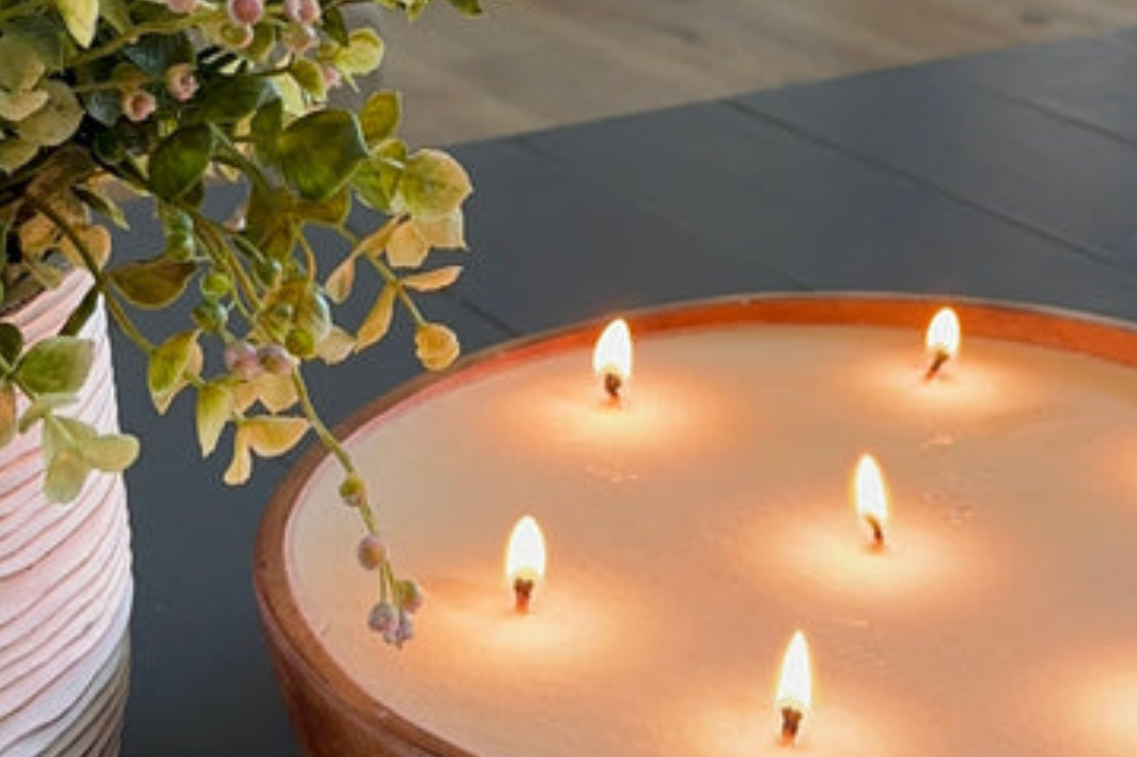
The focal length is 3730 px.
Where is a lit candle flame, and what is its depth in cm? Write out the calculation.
Pixel: (793, 685)
Opposite edges: (790, 739), (799, 631)
Size in the image = √((799 - 790)² + (739 - 631)²) = 108 px
True size ≈ 2.5 cm
Depth = focal length × true size / size in the image = 3730 × 2.5 / 108 = 86.3 cm
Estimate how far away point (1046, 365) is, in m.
1.047
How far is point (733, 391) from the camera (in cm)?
102.7
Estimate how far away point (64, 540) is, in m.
0.845
